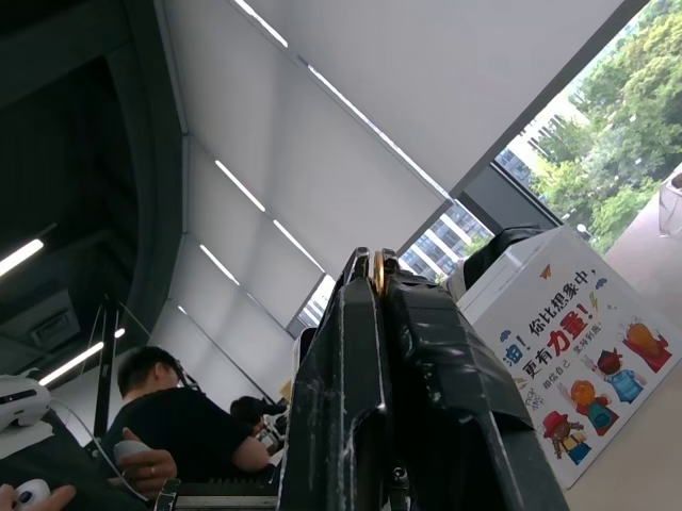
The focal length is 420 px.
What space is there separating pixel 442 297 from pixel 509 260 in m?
0.339

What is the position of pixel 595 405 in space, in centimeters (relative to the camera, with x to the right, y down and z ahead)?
(19.2, 10.7, 30.8)

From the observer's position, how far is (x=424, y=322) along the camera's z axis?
0.218 feet

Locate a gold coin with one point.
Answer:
[378, 264]

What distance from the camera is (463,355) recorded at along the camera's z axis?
60mm

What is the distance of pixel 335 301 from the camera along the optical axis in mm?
74

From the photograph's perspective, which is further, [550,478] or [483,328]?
[483,328]

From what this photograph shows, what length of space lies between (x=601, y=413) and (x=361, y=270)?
311 millimetres

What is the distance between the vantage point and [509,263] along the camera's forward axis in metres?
0.376

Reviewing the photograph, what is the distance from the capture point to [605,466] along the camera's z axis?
0.309 metres

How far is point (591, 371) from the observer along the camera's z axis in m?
0.312

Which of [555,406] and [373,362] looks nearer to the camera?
[373,362]

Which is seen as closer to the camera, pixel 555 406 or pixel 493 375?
pixel 493 375

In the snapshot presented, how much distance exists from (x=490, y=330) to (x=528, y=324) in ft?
0.093

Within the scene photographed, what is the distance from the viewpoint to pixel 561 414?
31.2cm

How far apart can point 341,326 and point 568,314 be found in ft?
1.029

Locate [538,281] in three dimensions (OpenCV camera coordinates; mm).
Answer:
(162, 18, 333)

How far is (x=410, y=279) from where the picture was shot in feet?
0.265
